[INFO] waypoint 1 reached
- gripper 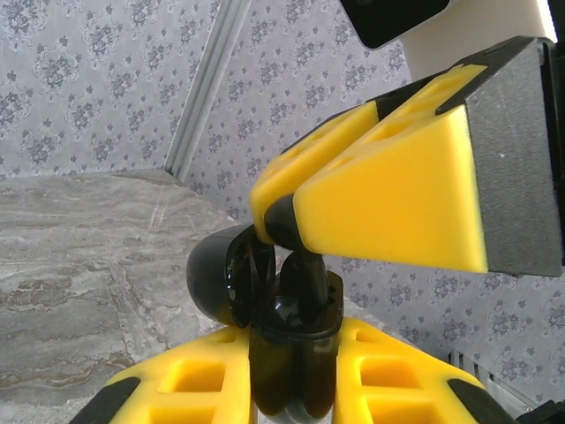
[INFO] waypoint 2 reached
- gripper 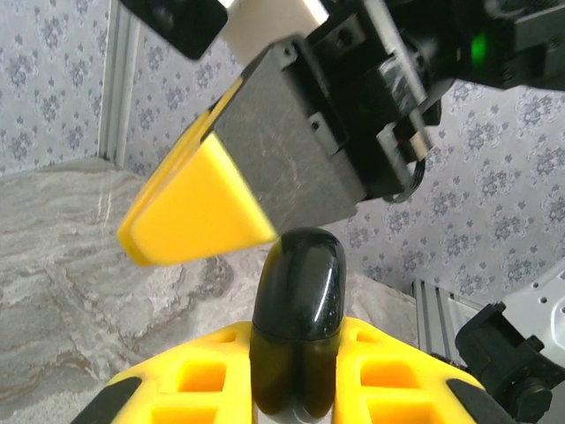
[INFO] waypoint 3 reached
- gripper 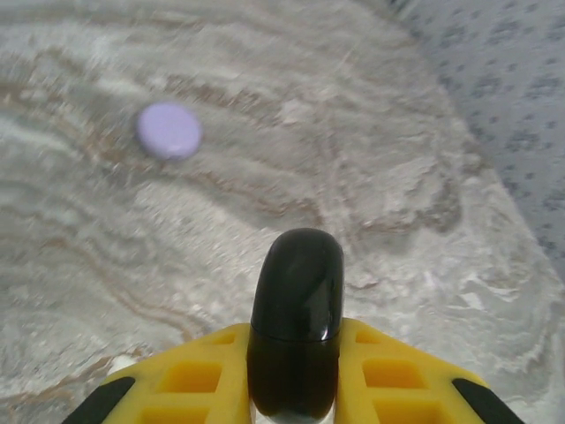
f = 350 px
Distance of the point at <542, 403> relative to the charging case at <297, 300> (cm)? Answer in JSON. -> {"value_cm": 46.4}
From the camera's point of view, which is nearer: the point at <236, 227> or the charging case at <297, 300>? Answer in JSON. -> {"value": "charging case at <297, 300>"}
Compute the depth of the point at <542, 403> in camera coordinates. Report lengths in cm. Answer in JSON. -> {"value_cm": 38.0}
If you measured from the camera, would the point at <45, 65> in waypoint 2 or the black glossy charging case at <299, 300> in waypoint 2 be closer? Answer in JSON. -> {"value": "black glossy charging case at <299, 300> in waypoint 2"}
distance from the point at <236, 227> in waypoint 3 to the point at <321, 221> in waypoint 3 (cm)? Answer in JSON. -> {"value_cm": 8.9}
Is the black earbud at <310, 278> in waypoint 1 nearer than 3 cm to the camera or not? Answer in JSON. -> {"value": false}
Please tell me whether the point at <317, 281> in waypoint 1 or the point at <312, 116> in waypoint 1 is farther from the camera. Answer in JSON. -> {"value": "point at <312, 116> in waypoint 1"}
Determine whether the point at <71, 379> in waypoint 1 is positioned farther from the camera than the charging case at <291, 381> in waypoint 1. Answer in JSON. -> {"value": true}
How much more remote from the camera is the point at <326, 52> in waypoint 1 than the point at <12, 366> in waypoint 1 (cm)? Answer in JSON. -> {"value_cm": 37.4}
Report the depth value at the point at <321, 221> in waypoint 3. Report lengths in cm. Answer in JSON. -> {"value_cm": 33.2}
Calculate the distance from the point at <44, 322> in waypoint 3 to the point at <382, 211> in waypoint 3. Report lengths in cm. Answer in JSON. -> {"value_cm": 31.5}
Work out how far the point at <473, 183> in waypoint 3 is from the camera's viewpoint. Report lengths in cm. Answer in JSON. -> {"value_cm": 50.5}
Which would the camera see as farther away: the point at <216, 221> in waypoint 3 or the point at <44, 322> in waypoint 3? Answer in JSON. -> {"value": "point at <216, 221> in waypoint 3"}
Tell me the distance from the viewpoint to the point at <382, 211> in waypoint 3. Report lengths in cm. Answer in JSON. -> {"value_cm": 38.1}
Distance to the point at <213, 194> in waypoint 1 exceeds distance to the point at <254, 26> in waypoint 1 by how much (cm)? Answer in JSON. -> {"value_cm": 11.7}
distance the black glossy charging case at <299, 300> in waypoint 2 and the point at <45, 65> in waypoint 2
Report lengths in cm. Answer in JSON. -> {"value_cm": 71.8}
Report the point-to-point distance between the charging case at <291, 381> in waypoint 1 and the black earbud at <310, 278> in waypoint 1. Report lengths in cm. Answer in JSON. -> {"value_cm": 2.1}
